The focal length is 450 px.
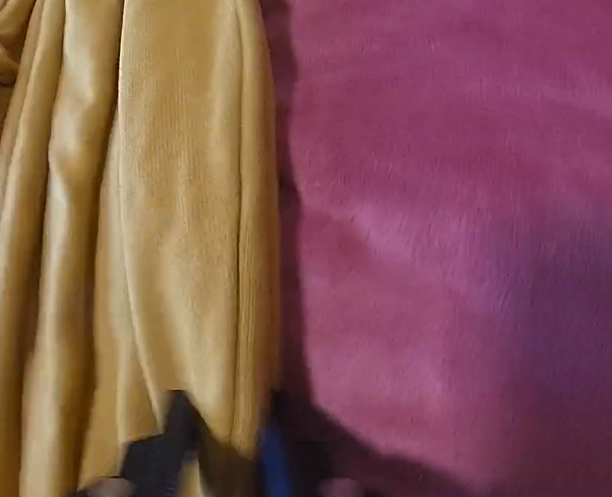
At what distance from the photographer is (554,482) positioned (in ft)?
0.30

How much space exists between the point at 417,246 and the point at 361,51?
2.61 inches

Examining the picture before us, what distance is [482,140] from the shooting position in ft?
0.38

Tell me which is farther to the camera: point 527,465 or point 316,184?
point 316,184

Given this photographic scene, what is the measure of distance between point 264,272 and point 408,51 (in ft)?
0.27

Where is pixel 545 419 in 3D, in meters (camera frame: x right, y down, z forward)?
(0.063, 0.041, 0.096)

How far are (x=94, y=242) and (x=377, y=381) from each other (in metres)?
0.13

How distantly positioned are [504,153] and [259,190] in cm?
7.1

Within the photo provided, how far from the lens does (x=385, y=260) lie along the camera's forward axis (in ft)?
0.40

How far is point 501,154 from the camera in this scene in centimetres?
11.1

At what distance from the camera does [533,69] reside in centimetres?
11.0

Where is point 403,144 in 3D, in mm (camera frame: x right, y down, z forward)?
(29, -30, 125)

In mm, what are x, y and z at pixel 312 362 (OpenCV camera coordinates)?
(2, 33, 127)

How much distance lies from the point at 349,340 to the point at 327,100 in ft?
0.24

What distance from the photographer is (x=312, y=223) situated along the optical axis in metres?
0.13

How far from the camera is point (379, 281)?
122mm

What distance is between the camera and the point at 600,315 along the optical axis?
94 millimetres

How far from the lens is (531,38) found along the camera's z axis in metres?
0.11
